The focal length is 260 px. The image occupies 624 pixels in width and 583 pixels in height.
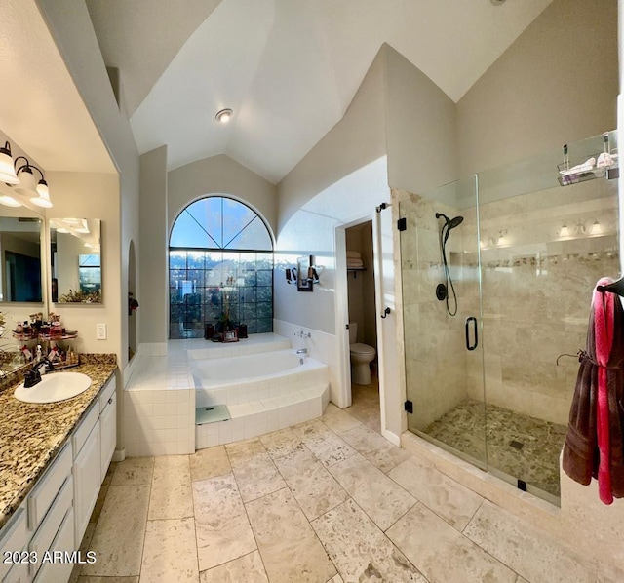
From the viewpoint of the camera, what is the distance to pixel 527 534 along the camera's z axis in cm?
141

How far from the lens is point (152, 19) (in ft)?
5.67

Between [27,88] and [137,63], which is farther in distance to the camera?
[137,63]

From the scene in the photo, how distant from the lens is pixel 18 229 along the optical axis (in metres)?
1.72

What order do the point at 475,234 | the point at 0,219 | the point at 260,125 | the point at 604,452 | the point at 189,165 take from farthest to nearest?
the point at 189,165, the point at 260,125, the point at 475,234, the point at 0,219, the point at 604,452

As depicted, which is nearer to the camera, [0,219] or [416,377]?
[0,219]

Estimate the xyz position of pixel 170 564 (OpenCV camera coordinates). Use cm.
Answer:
(-70, 135, 127)

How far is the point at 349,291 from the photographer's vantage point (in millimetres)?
4426

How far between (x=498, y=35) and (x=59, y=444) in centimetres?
425

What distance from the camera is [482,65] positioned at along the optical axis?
2.59 m

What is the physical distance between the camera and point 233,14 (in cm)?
190

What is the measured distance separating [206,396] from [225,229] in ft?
9.31

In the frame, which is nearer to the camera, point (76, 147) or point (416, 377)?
point (76, 147)

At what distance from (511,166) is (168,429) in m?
3.81

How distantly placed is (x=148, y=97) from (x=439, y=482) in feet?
12.5

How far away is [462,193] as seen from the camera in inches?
103

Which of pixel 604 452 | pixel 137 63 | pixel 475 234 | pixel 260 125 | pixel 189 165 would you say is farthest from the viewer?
pixel 189 165

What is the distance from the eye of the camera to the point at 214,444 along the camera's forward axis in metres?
2.23

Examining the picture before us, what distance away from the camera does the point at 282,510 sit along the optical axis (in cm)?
159

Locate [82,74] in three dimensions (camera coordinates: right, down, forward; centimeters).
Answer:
(-112, -106, 125)

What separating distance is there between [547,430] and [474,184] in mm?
2300

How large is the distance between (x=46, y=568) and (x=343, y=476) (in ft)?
5.10

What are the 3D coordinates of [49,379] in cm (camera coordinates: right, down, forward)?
(-165, 55, 162)
